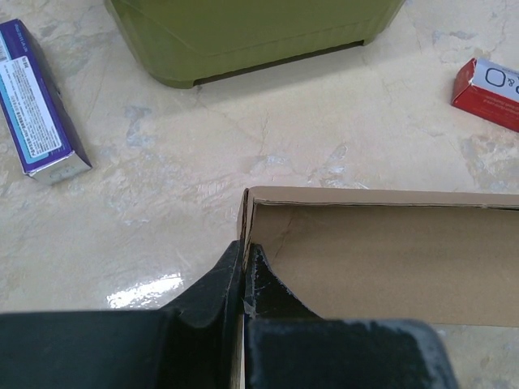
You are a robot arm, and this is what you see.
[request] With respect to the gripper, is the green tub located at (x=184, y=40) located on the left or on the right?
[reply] For the green tub located at (x=184, y=40), it's left.
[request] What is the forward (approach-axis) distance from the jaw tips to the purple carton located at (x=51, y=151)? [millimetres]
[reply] Roughly 159 millimetres.
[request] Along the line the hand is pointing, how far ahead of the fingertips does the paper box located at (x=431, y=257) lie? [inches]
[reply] 0.7 inches forward.
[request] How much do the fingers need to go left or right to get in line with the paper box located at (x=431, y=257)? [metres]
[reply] Around 0.109 metres to the right.
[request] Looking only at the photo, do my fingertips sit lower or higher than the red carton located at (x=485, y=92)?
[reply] The fingertips are lower in the photo.
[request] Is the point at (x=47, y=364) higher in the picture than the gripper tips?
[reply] No.
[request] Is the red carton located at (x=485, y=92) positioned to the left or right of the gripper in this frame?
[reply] I'd say right.
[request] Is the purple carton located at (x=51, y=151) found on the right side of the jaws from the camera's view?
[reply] No
